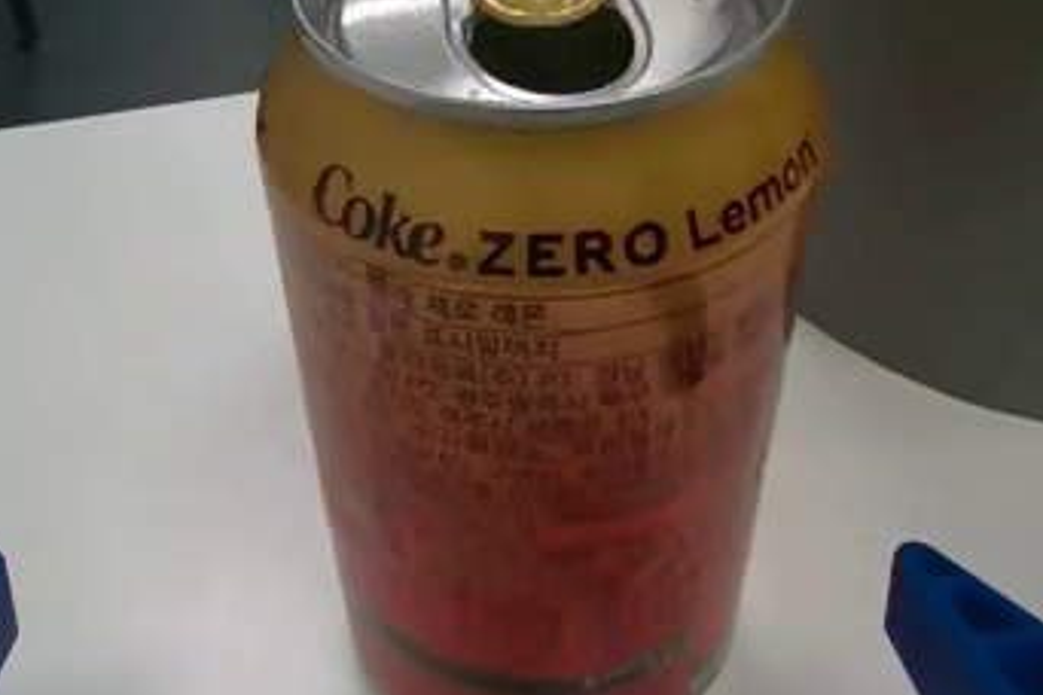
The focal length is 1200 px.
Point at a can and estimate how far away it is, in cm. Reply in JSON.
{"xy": [541, 217], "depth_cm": 11.5}
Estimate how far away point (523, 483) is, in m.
0.137
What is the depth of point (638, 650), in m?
0.167
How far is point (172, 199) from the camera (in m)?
0.300
